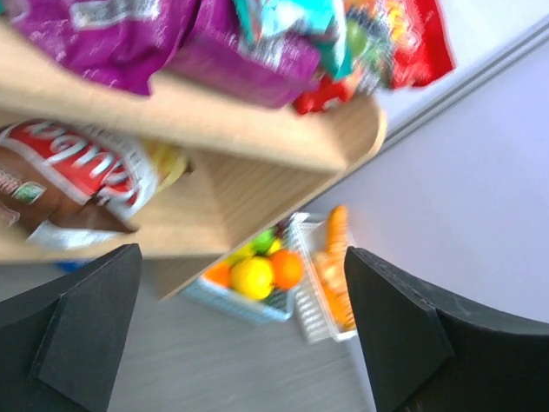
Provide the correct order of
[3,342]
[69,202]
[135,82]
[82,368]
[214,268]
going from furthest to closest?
[214,268] > [69,202] > [135,82] > [82,368] > [3,342]

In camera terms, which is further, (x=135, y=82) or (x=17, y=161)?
(x=17, y=161)

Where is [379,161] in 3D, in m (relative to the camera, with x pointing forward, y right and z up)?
(0.968, 0.262, 0.113)

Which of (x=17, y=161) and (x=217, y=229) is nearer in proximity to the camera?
(x=17, y=161)

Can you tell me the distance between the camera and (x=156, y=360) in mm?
590

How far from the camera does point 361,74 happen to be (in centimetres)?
34.4

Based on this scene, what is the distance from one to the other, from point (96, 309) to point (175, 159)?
36.5 centimetres

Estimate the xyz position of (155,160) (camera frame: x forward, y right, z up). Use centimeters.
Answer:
(38.5, -12.5, 4.8)

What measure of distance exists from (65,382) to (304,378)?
770 mm

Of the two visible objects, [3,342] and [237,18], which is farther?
[237,18]

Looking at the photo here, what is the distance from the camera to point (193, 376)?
2.031 feet

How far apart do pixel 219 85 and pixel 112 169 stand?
0.122m

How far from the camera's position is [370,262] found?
4.89 inches

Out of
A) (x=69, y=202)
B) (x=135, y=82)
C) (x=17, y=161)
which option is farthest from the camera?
(x=69, y=202)

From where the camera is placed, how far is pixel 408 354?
0.312 feet

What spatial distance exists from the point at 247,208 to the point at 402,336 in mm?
410

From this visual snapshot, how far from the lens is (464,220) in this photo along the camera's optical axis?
823mm

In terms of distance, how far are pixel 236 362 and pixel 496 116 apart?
0.714 meters

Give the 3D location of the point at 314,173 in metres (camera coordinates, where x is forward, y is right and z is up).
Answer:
(0.424, 0.044, 0.036)

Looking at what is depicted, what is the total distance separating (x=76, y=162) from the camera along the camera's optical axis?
29.6cm

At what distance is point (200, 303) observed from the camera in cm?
69.7

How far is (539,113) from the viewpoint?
0.746 m
